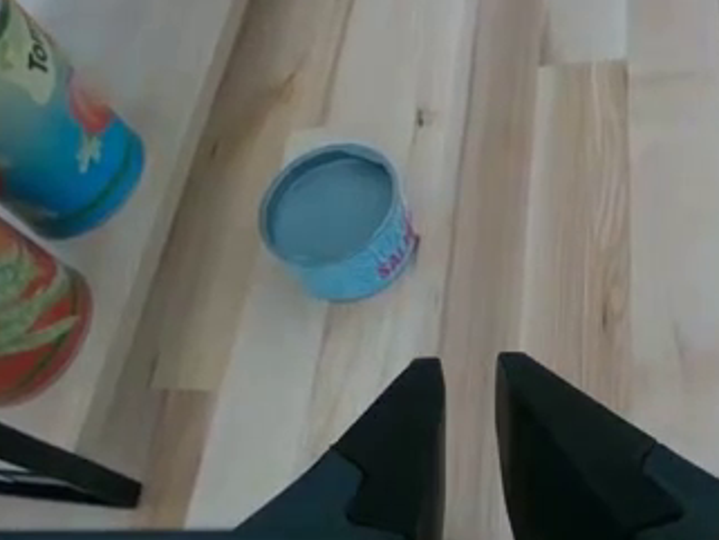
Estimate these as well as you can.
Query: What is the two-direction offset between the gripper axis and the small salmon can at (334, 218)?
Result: 1.6 inches left, 1.5 inches down.
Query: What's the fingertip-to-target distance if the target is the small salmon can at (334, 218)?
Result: 8.8 inches.
